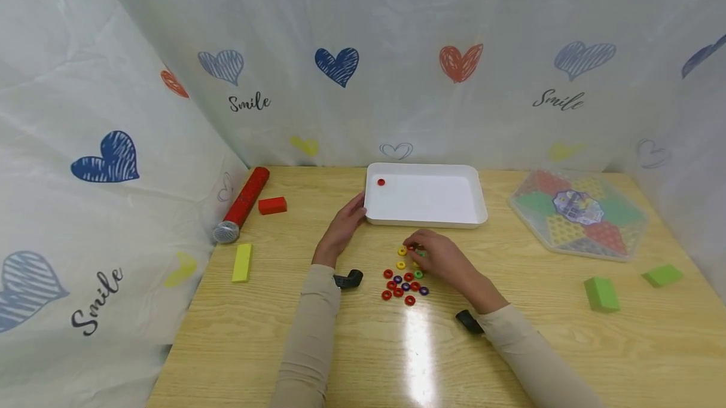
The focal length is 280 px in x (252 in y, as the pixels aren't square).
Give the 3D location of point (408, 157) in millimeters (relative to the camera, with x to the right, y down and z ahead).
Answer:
(115, -131, 706)

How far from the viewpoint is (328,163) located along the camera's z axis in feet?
2.480

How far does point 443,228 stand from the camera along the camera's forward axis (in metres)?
0.625

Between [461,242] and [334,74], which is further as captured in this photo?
[461,242]

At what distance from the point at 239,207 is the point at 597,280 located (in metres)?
0.747

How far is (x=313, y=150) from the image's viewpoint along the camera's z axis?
27.86 inches

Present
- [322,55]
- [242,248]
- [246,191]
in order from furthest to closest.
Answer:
1. [246,191]
2. [242,248]
3. [322,55]

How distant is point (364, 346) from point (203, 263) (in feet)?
1.221

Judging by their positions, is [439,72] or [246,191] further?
[246,191]

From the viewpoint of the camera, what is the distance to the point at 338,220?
56.1cm

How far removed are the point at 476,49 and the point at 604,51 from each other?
20.3cm

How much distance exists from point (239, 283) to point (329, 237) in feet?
0.695

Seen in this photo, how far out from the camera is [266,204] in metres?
0.659

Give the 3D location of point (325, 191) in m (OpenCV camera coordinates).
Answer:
(-0.095, -0.036, 0.707)

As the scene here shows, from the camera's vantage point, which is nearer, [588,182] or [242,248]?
[242,248]

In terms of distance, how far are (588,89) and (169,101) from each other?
2.395 ft

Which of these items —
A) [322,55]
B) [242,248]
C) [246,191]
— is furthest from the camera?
[246,191]

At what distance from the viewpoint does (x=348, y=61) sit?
46.9 centimetres

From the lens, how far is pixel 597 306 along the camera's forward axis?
0.513 meters

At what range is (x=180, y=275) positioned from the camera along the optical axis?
0.505 meters

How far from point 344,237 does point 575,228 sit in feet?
1.658

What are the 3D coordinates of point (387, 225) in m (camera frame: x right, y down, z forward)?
(0.054, 0.054, 0.628)

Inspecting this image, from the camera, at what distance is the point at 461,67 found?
18.86 inches
